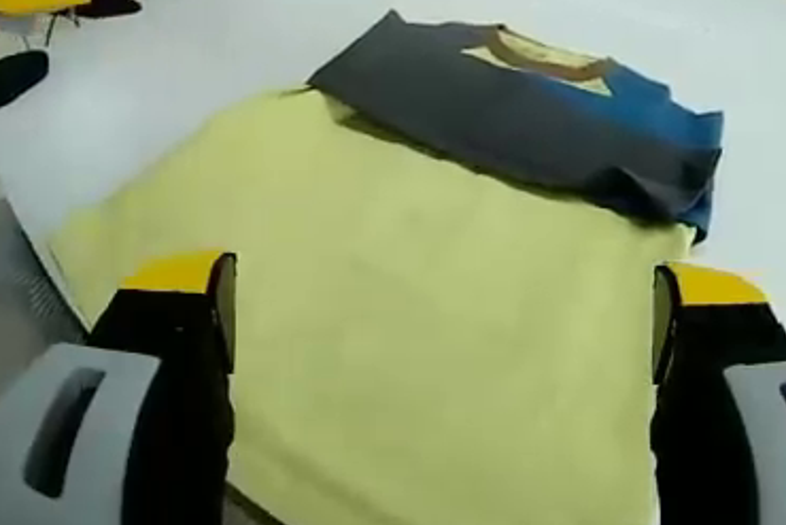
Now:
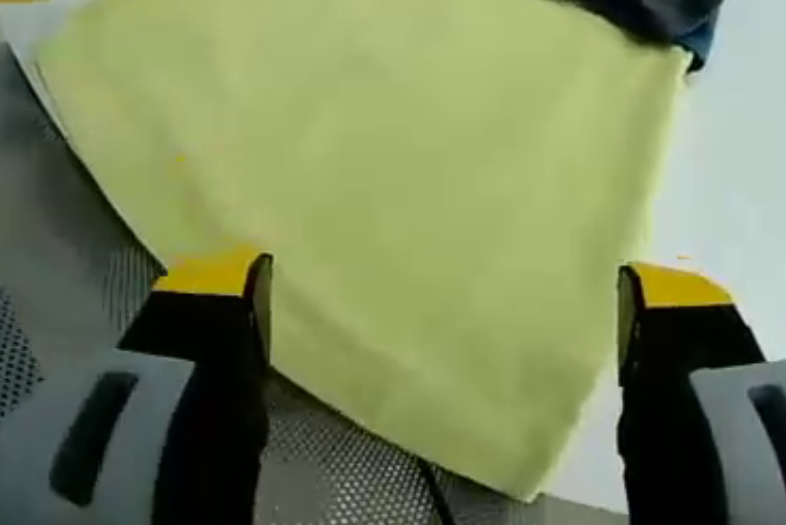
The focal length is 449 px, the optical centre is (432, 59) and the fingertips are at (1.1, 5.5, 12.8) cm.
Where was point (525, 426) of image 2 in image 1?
out of view
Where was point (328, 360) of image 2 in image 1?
out of view
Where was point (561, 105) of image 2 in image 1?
[579, 299]
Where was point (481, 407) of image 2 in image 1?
out of view
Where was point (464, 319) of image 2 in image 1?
[511, 501]
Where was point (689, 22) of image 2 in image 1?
[689, 197]
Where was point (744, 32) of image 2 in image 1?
[742, 181]
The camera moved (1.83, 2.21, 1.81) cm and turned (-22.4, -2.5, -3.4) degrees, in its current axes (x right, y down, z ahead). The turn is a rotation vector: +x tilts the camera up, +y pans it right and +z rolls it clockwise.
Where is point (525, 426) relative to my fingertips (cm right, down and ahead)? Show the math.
Same point in image 1: out of view, so can't triangulate
Depth: about 12.9 cm
Right of the camera: about 3.6 cm
Down from the camera: about 14.3 cm
Offset = (right, down, depth) - fingertips = (3.6, 14.3, 12.9) - (1.1, 5.5, 12.8) = (2.5, 8.8, 0.1) cm
Between the fingers? no
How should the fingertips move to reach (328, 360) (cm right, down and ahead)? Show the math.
Same point in image 1: out of view, so can't triangulate
Depth: about 14.5 cm
Right of the camera: about -4.1 cm
Down from the camera: about 11.9 cm
Offset = (right, down, depth) - fingertips = (-4.1, 11.9, 14.5) - (1.1, 5.5, 12.8) = (-5.2, 6.4, 1.7) cm
Between the fingers? no
